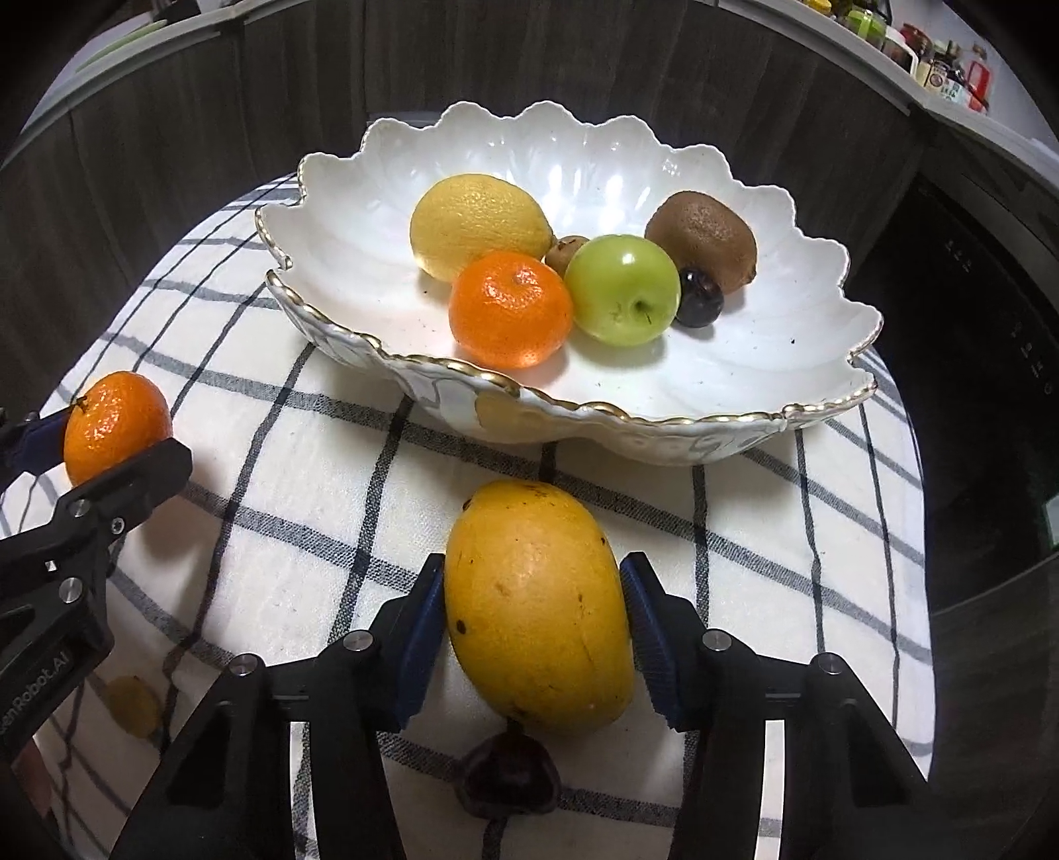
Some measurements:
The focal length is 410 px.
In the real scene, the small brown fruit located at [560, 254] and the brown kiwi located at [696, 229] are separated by 7.0 centimetres, point to point.
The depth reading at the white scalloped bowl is 16.4 centimetres.
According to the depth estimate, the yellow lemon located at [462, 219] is 13.8 centimetres from the camera.
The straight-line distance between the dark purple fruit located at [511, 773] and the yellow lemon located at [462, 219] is 18.1 centimetres.
